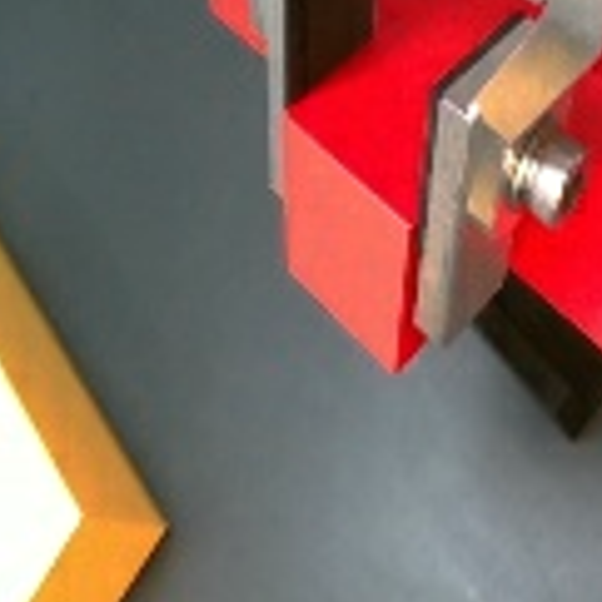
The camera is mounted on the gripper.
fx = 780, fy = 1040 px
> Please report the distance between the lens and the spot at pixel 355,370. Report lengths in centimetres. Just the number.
28.3
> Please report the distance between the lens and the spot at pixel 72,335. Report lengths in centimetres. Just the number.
34.1
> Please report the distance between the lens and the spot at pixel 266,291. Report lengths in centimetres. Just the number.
30.5
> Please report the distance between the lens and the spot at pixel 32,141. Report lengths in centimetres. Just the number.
37.2
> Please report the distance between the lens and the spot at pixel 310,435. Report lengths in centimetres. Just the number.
28.6
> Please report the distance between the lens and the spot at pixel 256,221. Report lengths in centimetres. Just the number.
31.3
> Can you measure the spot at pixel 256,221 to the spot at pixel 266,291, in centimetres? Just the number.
2.2
